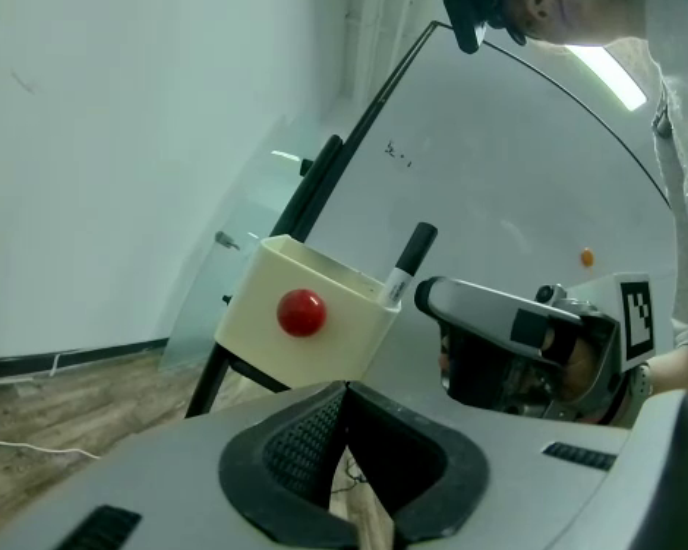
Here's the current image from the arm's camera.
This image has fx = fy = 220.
(1) How far is the tray at (261,275) located from pixel (376,402)? Tell me briefly.
Solution: Around 11.3 centimeters, point to point.
(2) Depth-wise, pixel (505,385) or pixel (173,375): which comes first? Tell me briefly.
Solution: That would be pixel (505,385).
(3) Let me check the distance from pixel (253,202) to the marker at (407,261). Tell me briefly.
Solution: I get 214.8 centimeters.
